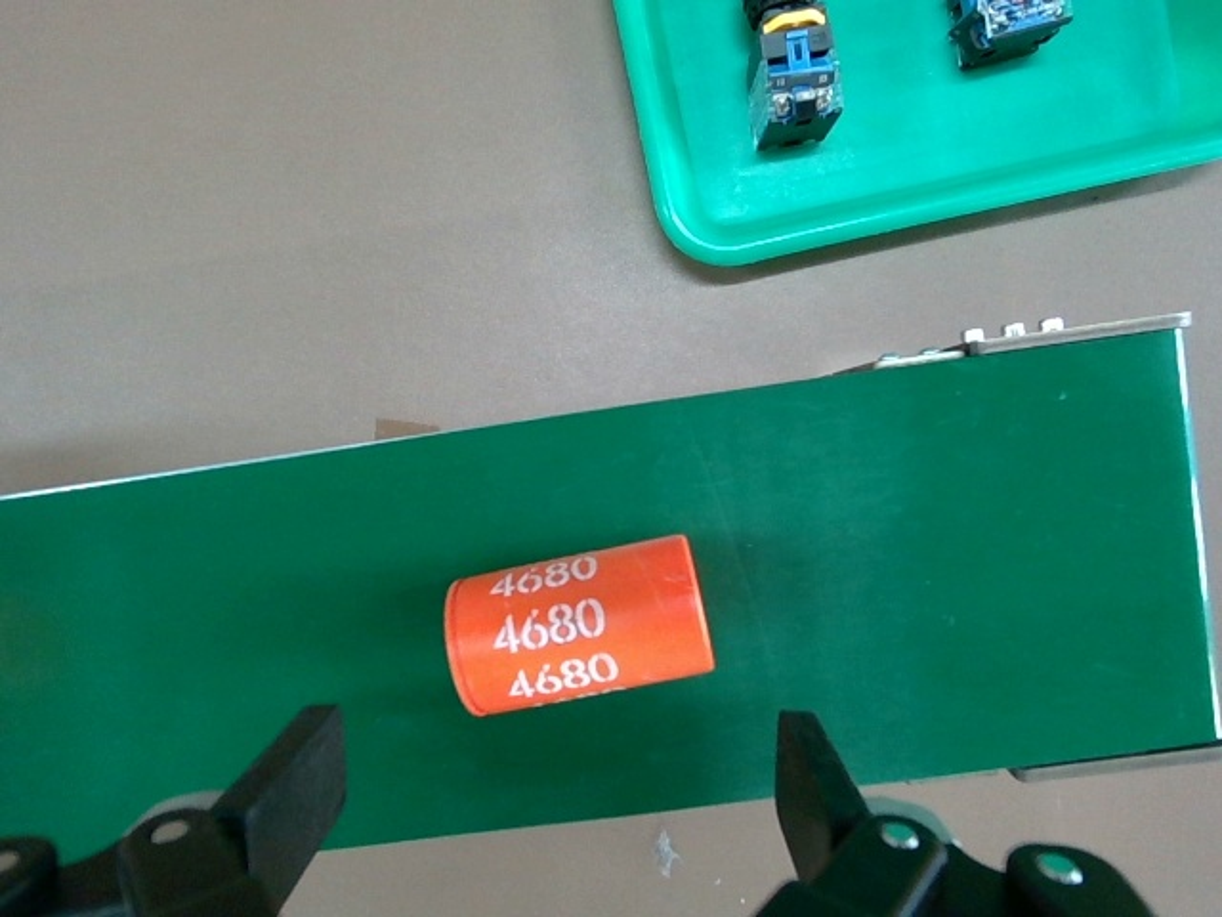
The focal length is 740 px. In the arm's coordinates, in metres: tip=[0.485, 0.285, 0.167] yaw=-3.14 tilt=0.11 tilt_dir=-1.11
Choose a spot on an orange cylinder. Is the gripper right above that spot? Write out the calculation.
Orange cylinder: at (583, 625)
Where the gripper would land: (580, 684)
Offset right in the picture ≈ 0.001 m
Offset up in the picture ≈ 0.016 m
Picture right, in the arm's axes = (cos(yaw), sin(yaw)) = (cos(-3.14), sin(-3.14)) = (-1.000, -0.002)
Picture up, in the arm's axes = (-sin(yaw), cos(yaw)) = (0.002, -1.000)
Move = offset right × picture right + offset up × picture up = 0.001 × (-1.000, -0.002) + 0.016 × (0.002, -1.000) = (-0.001, -0.016) m
Target = tip + move = (0.485, 0.285) + (-0.001, -0.016) = (0.484, 0.269) m
Distance to move = √((-0.001)² + (-0.016)²) = 0.016 m
Lined up (within 0.02 m)? 0.016 < 0.02, so yes
